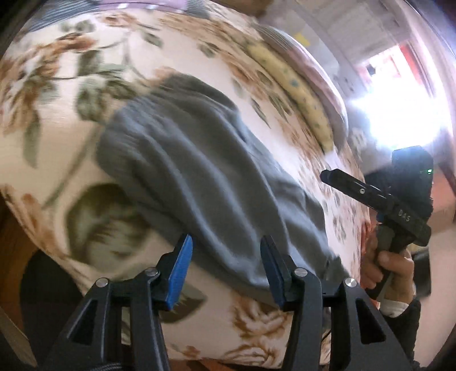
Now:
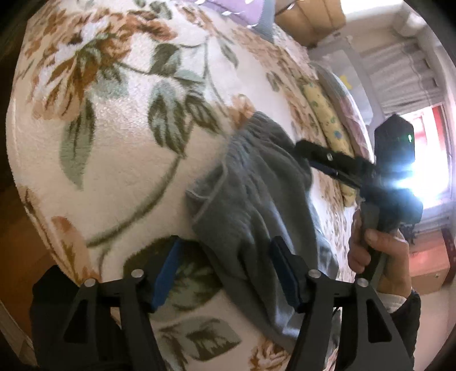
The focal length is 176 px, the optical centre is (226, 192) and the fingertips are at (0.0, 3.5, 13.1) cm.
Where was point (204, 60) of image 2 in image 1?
[125, 51]
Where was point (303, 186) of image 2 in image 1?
[225, 119]
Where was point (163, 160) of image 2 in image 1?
[85, 129]
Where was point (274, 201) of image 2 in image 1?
[185, 133]
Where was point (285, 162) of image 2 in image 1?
[201, 102]
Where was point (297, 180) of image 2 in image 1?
[216, 114]
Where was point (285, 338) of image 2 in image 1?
[260, 289]
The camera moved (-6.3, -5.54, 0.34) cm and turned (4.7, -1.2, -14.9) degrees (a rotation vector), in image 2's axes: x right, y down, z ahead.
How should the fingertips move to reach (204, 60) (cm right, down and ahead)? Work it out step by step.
Match in image 1: (125, 51)
Lens distortion: too large to triangulate
Depth by eye ≈ 18.3 cm
Right of the camera ≈ -2.8 cm
Down from the camera ≈ -17.5 cm
From the fingertips = (right, down, depth) − fingertips = (-2.8, -17.5, 18.3) − (0.0, 3.5, 13.1) = (-2.8, -21.0, 5.2) cm
Between the fingers? no
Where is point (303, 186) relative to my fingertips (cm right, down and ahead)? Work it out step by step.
Match in image 1: (225, 119)
Lens distortion: too large to triangulate
Depth by eye ≈ 17.1 cm
Right of the camera ≈ 8.1 cm
Down from the camera ≈ -0.6 cm
From the fingertips = (right, down, depth) − fingertips = (8.1, -0.6, 17.1) − (0.0, 3.5, 13.1) = (8.1, -4.1, 4.0) cm
Between the fingers? no
